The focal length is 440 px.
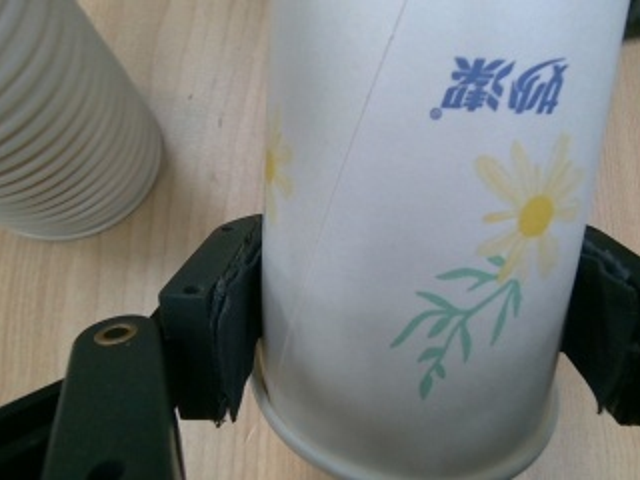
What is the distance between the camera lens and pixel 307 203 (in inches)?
2.74

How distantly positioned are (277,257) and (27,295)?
0.139 meters

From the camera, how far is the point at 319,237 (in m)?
0.069

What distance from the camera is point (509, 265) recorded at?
6.5 centimetres

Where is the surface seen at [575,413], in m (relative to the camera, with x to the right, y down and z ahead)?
(0.101, 0.069, 0.163)

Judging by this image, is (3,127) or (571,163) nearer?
(571,163)

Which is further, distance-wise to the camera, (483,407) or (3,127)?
(3,127)

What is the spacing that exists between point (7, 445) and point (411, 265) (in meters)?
0.061

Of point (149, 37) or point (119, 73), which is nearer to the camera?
point (119, 73)

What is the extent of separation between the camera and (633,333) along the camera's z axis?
65mm

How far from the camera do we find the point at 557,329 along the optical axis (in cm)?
7.5

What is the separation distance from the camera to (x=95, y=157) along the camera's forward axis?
5.62 inches

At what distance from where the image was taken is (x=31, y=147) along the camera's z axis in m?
0.120

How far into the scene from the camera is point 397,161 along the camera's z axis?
61 mm

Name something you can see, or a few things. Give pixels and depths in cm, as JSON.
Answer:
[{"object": "cup", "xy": [415, 201], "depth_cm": 6.2}]

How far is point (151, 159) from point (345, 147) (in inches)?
5.24

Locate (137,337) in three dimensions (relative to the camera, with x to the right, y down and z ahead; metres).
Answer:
(-0.027, 0.015, 0.068)
